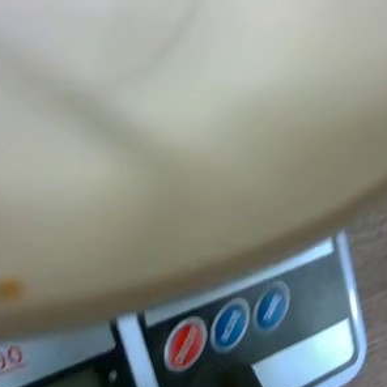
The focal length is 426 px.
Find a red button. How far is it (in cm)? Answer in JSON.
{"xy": [189, 341], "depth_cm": 11.9}
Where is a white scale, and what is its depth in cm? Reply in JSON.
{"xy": [323, 349], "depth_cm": 13.9}
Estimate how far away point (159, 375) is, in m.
0.116
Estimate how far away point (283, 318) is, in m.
0.132
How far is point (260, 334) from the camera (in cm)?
12.9
